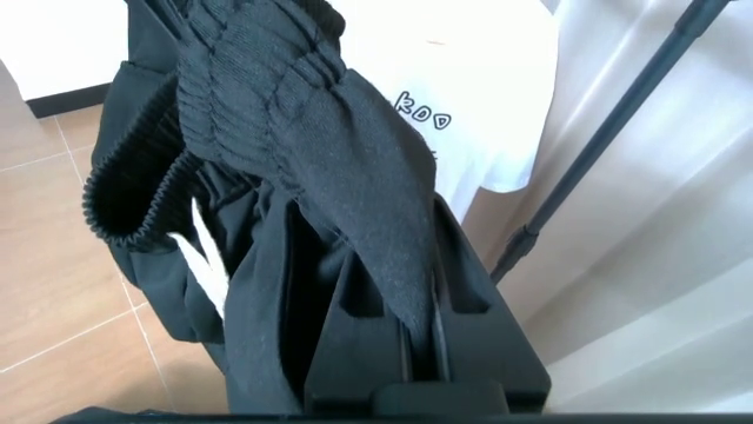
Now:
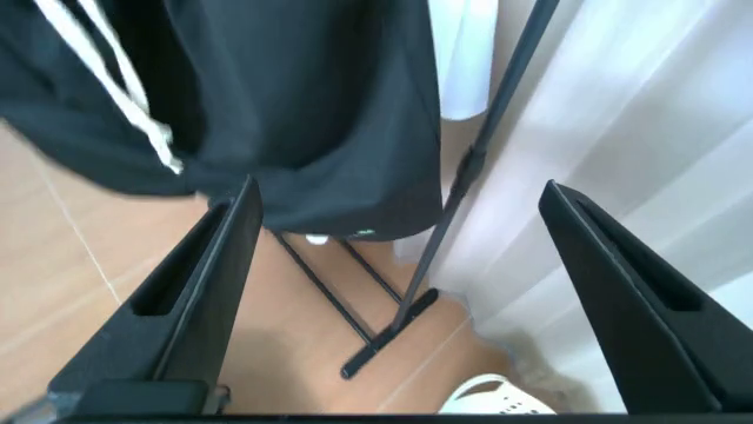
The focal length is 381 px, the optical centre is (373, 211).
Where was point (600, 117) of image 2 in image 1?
[641, 209]
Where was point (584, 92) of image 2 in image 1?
[627, 185]
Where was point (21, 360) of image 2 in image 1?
[39, 377]
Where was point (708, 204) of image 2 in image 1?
[748, 304]
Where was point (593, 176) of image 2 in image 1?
[629, 261]
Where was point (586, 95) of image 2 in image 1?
[629, 188]
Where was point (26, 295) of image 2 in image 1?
[54, 310]
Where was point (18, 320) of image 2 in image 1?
[42, 335]
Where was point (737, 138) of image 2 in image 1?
out of view
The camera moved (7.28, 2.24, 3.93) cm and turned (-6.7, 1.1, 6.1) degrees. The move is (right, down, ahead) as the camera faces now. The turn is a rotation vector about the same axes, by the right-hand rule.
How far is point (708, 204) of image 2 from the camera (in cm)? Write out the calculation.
Match in image 1: (748, 304)
Lens distortion: small
With the camera's turn undone = (748, 304) rotated by (6.7, -1.1, -6.1) degrees = (734, 218)
Shift in x = 734 - 708 = 26 px
Pixels from centre = 734 - 373 = 361 px
Depth = (focal length × move right - pixels from centre × move ahead) / shift = (381 × 7.28 - 361 × 3.93) / 26 = (2773.68 - 1418.73) / 26 = 1354.95 / 26 = 52.1 cm
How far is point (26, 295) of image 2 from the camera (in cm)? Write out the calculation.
Match in image 1: (54, 310)
Lens distortion: too large to triangulate
Depth ≈ 112.1 cm
